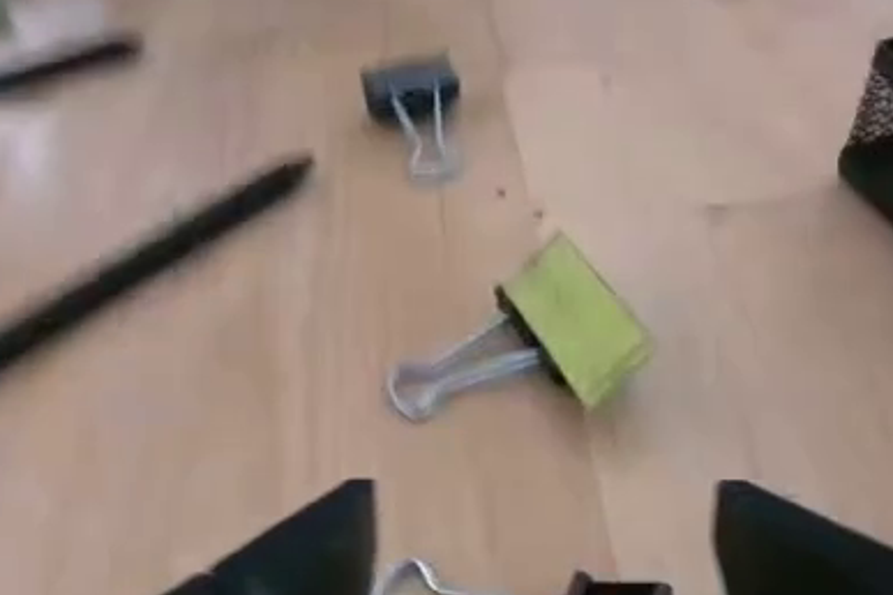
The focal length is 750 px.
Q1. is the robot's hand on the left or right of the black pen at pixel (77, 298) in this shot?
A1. right

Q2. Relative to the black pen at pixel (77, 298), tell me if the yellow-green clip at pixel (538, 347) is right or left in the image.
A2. right

